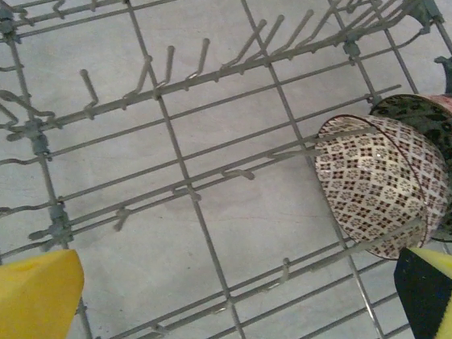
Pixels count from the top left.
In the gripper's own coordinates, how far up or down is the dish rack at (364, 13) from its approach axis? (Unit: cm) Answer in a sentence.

The up/down move of the end effector in its own frame that lines it up with the dish rack at (364, 13) is 5.2 cm up.

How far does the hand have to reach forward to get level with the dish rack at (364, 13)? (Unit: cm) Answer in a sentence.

For the fingertips to be even with the dish rack at (364, 13), the arm must advance 30.6 cm.

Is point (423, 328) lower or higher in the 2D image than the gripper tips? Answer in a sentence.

In the 2D image, point (423, 328) appears lower than the gripper tips.

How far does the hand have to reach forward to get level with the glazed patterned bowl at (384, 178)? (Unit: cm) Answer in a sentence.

For the fingertips to be even with the glazed patterned bowl at (384, 178), the arm must advance 17.8 cm.

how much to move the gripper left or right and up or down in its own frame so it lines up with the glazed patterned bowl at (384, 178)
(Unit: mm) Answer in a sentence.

To center the glazed patterned bowl at (384, 178) on the tool axis, the gripper moves 134 mm to the right and 80 mm down.

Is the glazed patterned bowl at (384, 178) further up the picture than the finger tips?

Yes.

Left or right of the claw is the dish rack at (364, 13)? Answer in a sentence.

For alignment with the dish rack at (364, 13), the direction of travel is right.

